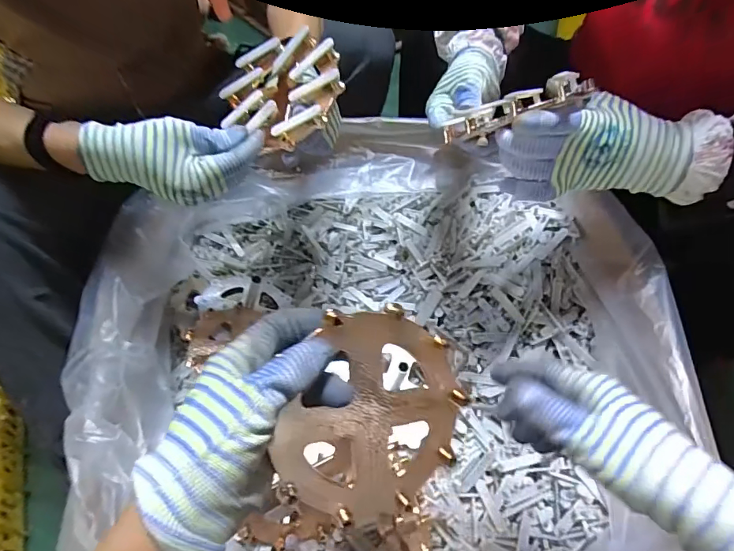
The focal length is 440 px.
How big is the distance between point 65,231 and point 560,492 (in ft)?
2.10

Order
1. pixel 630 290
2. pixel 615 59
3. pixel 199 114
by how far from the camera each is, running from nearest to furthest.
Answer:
pixel 630 290
pixel 615 59
pixel 199 114

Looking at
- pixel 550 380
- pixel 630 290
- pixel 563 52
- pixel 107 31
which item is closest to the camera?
pixel 550 380

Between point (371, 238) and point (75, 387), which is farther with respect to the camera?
point (371, 238)

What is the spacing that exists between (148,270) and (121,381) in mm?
183

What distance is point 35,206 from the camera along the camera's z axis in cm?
49.0

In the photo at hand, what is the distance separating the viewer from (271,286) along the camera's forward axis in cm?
68.2

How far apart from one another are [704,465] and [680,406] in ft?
0.58

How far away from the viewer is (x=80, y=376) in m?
0.43

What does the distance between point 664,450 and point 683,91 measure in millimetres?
442

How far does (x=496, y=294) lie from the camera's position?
0.57 metres

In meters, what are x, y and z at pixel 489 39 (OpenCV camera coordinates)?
(0.150, -0.287, 0.541)

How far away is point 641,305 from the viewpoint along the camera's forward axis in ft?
1.50

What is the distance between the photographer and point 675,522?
0.794ft

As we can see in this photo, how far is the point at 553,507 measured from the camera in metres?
0.47

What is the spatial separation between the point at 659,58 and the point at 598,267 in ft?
0.82

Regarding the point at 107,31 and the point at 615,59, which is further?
the point at 107,31

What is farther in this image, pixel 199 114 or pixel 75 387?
pixel 199 114

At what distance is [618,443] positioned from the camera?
262mm

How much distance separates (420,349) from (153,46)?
2.233 feet

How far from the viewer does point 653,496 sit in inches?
9.69

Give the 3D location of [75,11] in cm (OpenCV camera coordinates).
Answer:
(-36.2, -32.8, 55.1)

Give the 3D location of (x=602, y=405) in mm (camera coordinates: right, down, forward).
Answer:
(149, 82, 281)
